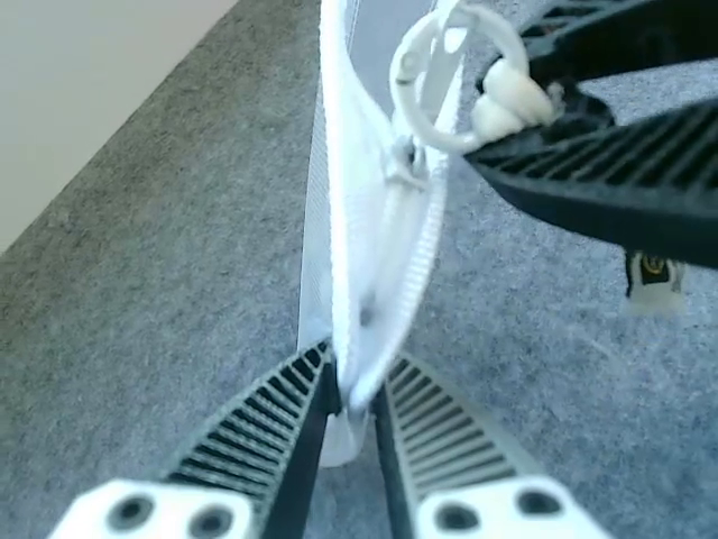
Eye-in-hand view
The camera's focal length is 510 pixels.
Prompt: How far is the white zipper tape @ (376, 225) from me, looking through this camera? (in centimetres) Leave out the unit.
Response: 10.2

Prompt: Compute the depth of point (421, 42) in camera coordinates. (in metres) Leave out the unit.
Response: 0.094

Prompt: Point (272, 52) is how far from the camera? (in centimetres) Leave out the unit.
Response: 43.7

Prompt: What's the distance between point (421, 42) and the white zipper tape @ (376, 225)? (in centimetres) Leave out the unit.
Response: 3.5

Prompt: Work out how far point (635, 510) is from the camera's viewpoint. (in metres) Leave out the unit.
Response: 0.212

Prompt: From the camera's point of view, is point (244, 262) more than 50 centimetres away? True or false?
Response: false

